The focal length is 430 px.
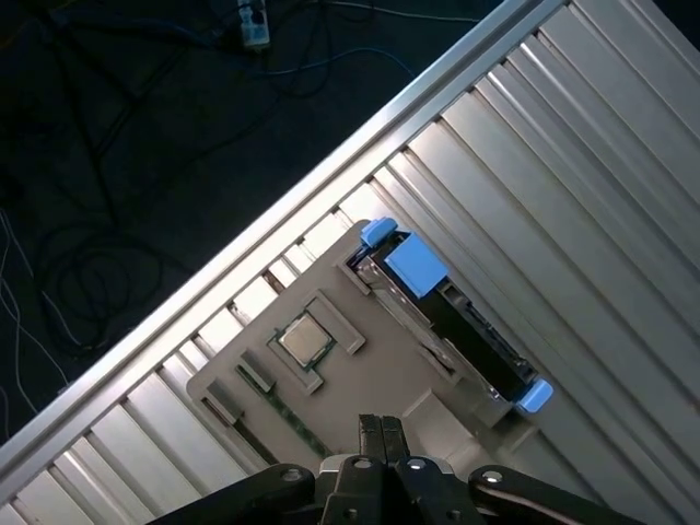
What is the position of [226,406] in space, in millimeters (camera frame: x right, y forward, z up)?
(-96, 337, -108)

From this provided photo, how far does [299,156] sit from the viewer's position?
1.196 m

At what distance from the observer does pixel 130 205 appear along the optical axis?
3.852ft

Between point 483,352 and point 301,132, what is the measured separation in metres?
1.091

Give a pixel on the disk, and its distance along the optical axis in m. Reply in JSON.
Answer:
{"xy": [467, 321], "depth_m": 0.213}

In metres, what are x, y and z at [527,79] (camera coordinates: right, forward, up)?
(0.156, 0.378, 0.167)

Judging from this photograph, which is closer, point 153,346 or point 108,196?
point 153,346

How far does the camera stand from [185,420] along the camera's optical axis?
14.14 inches

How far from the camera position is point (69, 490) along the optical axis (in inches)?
13.92

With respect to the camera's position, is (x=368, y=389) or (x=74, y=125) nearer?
(x=368, y=389)

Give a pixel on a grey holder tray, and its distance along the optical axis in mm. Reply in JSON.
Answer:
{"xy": [360, 405], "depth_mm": 355}

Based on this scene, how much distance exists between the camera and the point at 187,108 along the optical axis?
3.889 feet

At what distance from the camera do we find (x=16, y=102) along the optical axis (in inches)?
46.08

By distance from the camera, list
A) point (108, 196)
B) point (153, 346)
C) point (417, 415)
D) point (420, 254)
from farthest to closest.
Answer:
1. point (108, 196)
2. point (153, 346)
3. point (417, 415)
4. point (420, 254)

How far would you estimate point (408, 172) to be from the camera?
37.2 centimetres

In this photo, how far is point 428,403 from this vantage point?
0.344 metres

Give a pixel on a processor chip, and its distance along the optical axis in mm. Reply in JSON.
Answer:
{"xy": [306, 341], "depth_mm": 347}

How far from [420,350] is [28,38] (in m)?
1.431

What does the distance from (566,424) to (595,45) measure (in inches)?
13.17

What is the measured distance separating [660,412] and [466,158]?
0.277m

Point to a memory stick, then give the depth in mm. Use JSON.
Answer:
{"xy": [291, 417], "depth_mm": 338}
